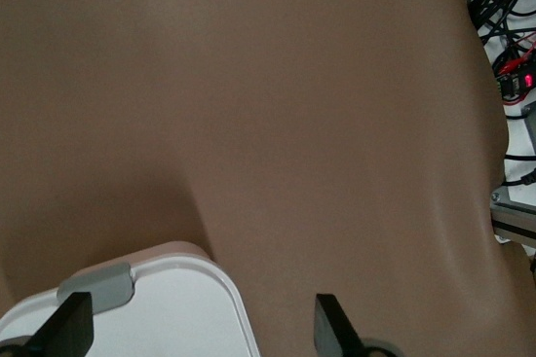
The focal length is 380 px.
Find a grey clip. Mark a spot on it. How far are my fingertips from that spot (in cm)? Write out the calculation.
Where the fingertips would meet: pixel (203, 314), depth ≈ 16.4 cm
Grey clip: pixel (110, 283), depth ≈ 32.5 cm
Forward = object depth - fingertip depth = 32.5 - 16.4 = 16.1 cm
Right of the fingertips ≈ -9.0 cm
Down from the fingertips ≈ 3.5 cm
Total distance = √(forward² + right² + down²) = √(16.1² + (-9.0)² + 3.5²) = 18.8 cm
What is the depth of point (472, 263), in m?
0.54
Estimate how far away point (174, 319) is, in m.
0.34
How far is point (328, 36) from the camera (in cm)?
48.2
